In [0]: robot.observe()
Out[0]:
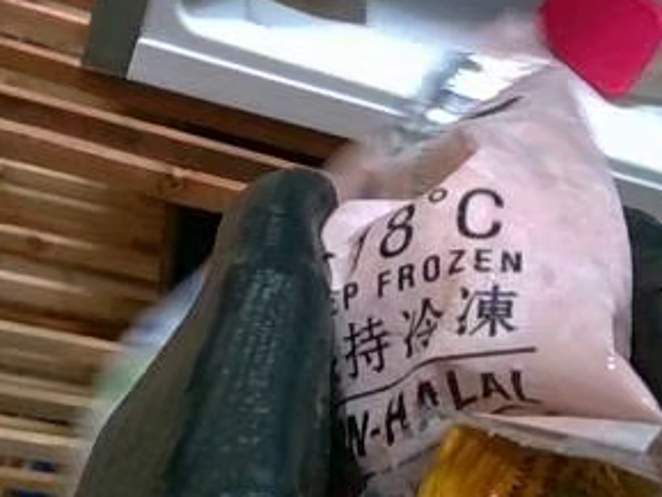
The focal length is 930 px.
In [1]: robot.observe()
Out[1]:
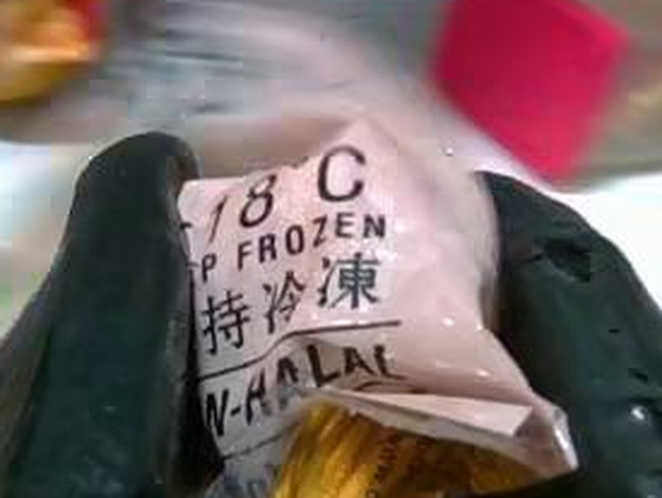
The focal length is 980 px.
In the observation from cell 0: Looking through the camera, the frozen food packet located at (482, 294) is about 68 mm away.
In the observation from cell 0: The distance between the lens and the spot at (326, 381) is 68 mm.
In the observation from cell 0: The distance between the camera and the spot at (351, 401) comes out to 73 mm.
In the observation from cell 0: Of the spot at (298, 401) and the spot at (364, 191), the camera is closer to the spot at (298, 401).
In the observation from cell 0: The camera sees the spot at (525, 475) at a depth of 66 mm.
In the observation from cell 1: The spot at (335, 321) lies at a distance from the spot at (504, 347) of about 13 mm.
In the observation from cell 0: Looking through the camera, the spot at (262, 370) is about 64 mm away.
